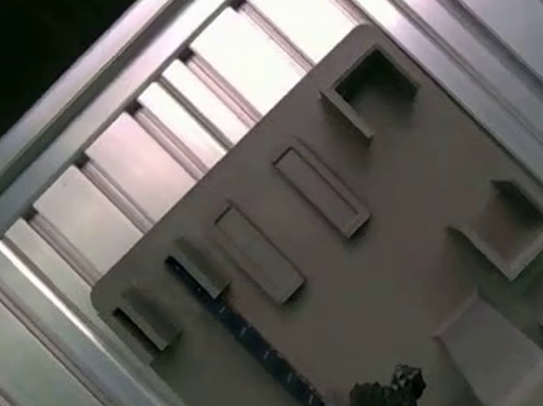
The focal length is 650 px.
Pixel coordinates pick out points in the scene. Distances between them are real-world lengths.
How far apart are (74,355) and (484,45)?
274 millimetres

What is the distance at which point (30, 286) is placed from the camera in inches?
14.39

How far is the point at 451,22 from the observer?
1.098ft

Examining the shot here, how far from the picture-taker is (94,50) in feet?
1.161

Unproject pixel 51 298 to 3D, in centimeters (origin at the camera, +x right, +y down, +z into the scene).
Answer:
(-11.5, 5.0, 36.4)

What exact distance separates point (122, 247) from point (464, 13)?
0.726ft

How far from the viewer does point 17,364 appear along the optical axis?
368 mm

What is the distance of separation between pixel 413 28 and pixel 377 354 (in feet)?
0.565

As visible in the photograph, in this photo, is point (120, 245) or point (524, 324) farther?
point (120, 245)

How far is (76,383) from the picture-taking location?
0.365m

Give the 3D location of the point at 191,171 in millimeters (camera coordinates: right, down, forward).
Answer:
(-42, -17, 353)

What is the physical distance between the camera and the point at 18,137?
1.182 ft

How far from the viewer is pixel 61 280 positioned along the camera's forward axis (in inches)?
14.32

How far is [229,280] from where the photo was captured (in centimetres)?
34.5

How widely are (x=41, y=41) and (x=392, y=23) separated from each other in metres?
0.957

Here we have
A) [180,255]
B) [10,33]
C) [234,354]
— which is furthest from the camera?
[10,33]

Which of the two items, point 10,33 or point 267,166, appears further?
point 10,33
